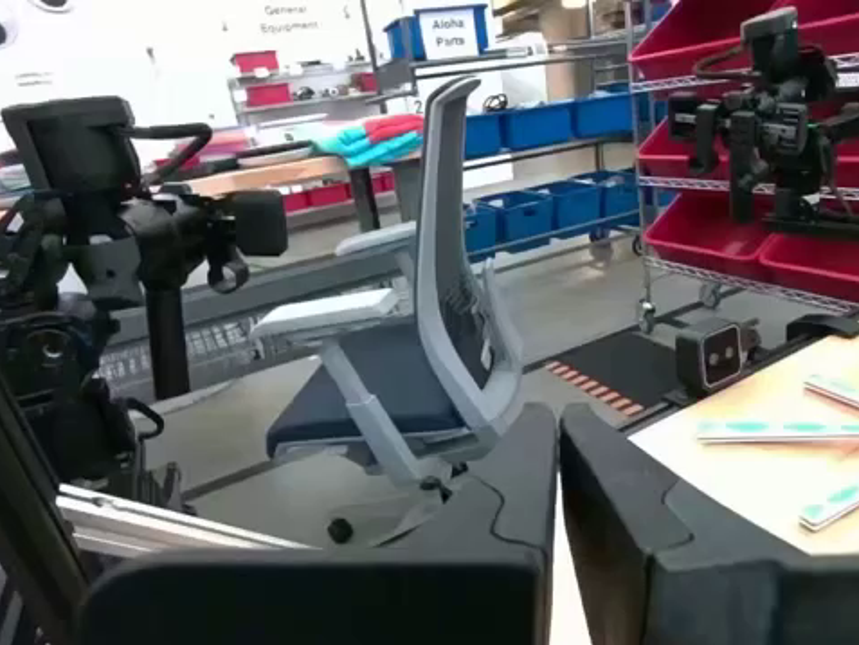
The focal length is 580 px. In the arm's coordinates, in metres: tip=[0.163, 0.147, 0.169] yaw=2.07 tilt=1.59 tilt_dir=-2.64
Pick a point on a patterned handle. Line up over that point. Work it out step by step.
Patterned handle: pixel (849, 498)
Spot straight below the gripper: below the picture
Error right in the picture ≈ 0.173 m
Error up in the picture ≈ 0.189 m
Picture right, in the arm's axes = (cos(yaw), sin(yaw)) = (cos(2.07), sin(2.07)) = (-0.479, 0.878)
Picture up, in the arm's axes = (-sin(yaw), cos(yaw)) = (-0.878, -0.479)
Move = error right × picture right + error up × picture up = 0.173 × (-0.479, 0.878) + 0.189 × (-0.878, -0.479) = (-0.249, 0.061) m
New position = tip + move = (0.163, 0.147) + (-0.249, 0.061) = (-0.086, 0.208) m
Length of the move = √((-0.249)² + 0.061²) = 0.256 m
Lined up before the move (within 0.02 m)? 0.256 ≥ 0.02, so no
